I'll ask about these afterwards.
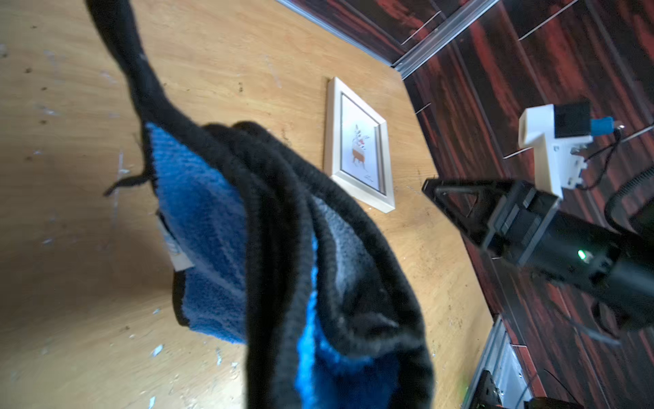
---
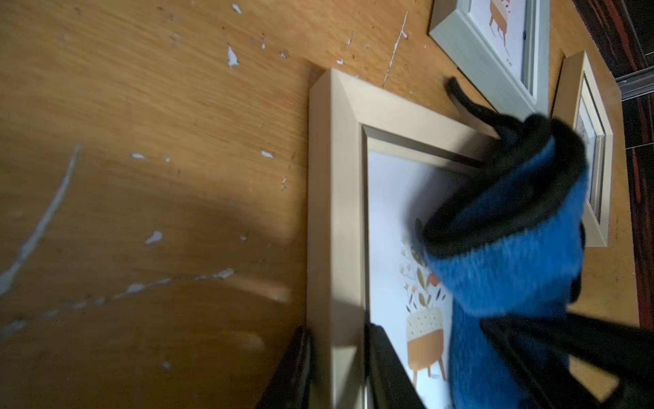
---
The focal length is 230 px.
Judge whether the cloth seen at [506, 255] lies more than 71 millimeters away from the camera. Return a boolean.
True
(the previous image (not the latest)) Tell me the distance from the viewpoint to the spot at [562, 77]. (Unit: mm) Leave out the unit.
488
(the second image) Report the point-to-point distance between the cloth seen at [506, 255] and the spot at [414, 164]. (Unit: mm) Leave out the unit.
60
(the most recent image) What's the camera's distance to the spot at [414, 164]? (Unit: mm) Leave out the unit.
130
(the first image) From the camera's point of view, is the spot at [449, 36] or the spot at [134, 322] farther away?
spot at [449, 36]
